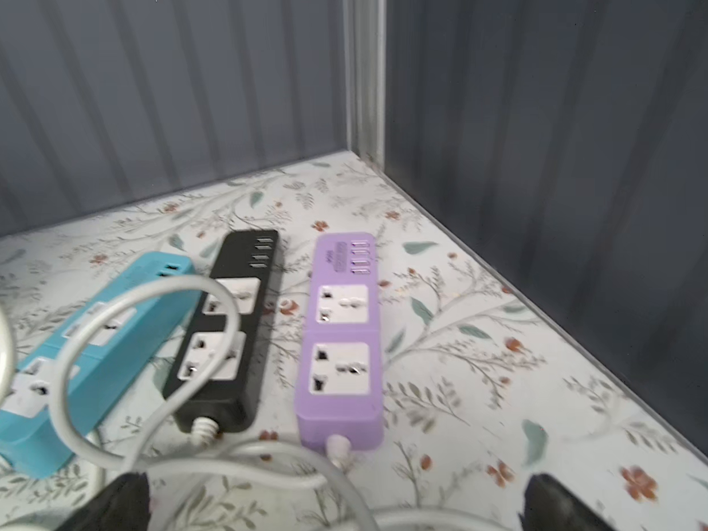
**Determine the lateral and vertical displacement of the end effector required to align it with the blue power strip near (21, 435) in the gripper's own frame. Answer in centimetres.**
16.1 to the left, 6.5 down

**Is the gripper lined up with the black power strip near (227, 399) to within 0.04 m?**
No.

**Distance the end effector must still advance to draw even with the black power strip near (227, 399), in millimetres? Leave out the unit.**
101

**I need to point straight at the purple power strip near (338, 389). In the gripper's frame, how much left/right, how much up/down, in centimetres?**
0.2 to the left, 5.8 down

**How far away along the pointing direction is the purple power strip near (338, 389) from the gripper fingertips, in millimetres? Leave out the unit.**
101

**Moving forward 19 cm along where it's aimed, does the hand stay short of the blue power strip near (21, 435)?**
No.

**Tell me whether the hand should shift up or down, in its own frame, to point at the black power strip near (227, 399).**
down

